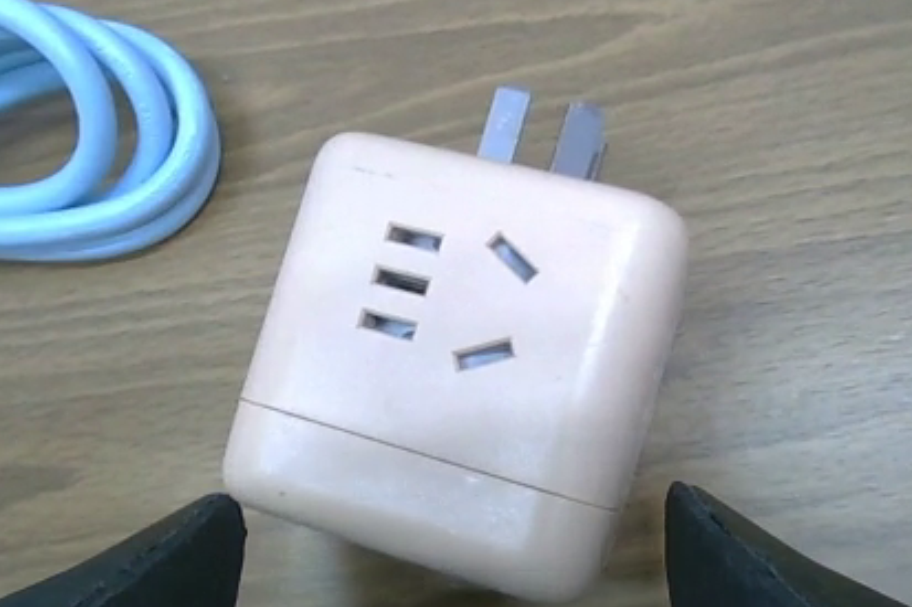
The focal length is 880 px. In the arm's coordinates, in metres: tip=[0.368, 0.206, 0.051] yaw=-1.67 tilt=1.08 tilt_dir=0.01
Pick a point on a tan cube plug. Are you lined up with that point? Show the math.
Tan cube plug: pixel (449, 393)
Going straight down, the gripper lands at: (450, 513)
Offset right in the picture ≈ 0.009 m
Offset up in the picture ≈ 0.014 m
Picture right, in the arm's axes = (cos(yaw), sin(yaw)) = (cos(-1.67), sin(-1.67)) = (-0.099, -0.995)
Picture up, in the arm's axes = (-sin(yaw), cos(yaw)) = (0.995, -0.099)
Move = offset right × picture right + offset up × picture up = 0.009 × (-0.099, -0.995) + 0.014 × (0.995, -0.099) = (0.013, -0.010) m
Goal = tip + move = (0.368, 0.206) + (0.013, -0.010) = (0.381, 0.196) m
Length of the move = √(0.013² + (-0.010)²) = 0.016 m
Lined up (within 0.02 m)? 0.016 < 0.02, so yes
